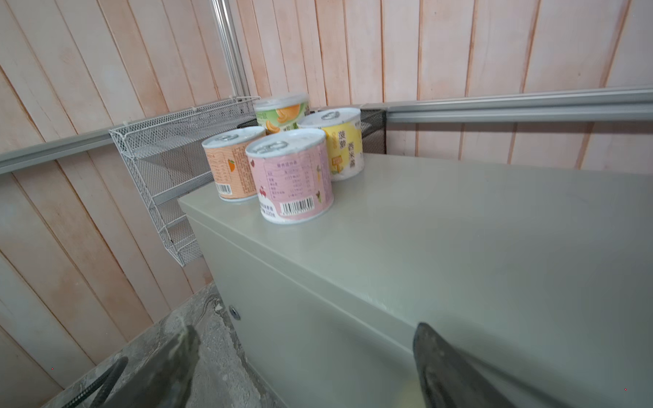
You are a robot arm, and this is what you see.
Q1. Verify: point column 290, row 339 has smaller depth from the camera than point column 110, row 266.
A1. yep

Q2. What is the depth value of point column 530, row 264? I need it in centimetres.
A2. about 14.8 centimeters

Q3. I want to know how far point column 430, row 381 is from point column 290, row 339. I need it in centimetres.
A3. about 19.2 centimeters

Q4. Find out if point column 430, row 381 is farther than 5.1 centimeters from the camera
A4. yep

